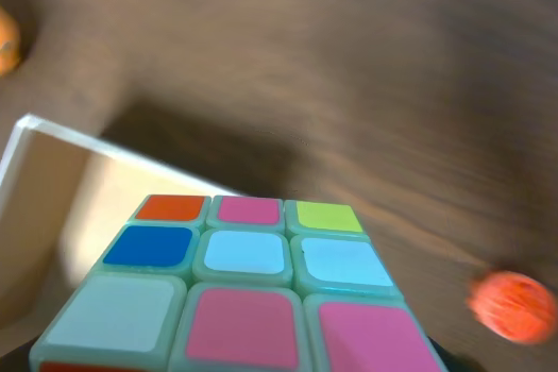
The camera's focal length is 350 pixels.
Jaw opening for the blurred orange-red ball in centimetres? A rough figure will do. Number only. 5
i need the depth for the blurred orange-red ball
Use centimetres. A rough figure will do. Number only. 27
